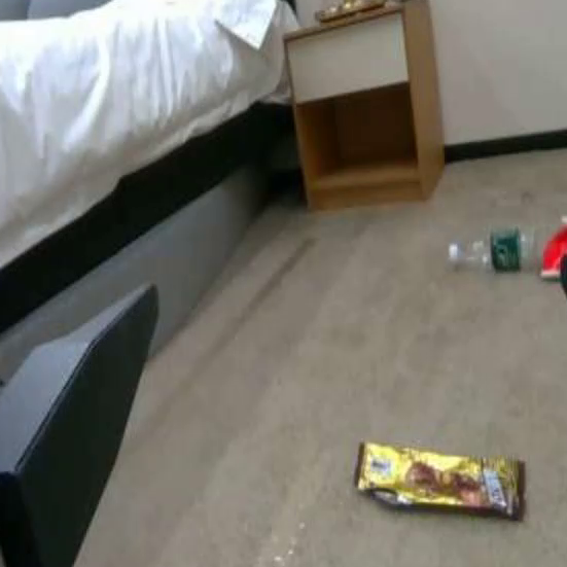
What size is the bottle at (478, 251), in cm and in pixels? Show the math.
Real span ≈ 17.4 cm
Endpoints: (448, 254), (534, 248)
Span in pixels = √((534 − 448)² + (254 − 248)²) = 86 px
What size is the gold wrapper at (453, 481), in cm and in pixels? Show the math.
Real span ≈ 20.1 cm
Endpoints: (356, 470), (523, 490)
Span in pixels = √((523 − 356)² + (490 − 470)²) = 168 px
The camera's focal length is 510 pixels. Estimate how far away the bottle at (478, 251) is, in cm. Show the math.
Depth = focal length × real span ÷ span in pixels = 510 × 17.4 ÷ 86 = 103.2 cm
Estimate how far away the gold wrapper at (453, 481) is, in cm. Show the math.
Depth = focal length × real span ÷ span in pixels = 510 × 20.1 ÷ 168 = 61.0 cm
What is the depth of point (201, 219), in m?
1.31
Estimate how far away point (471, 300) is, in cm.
97.9
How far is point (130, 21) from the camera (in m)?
1.08
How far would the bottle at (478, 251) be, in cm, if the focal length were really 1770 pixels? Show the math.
Depth = focal length × real span ÷ span in pixels = 1770 × 17.4 ÷ 86 = 358.1 cm
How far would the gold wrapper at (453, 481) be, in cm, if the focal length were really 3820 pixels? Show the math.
Depth = focal length × real span ÷ span in pixels = 3820 × 20.1 ÷ 168 = 457.0 cm
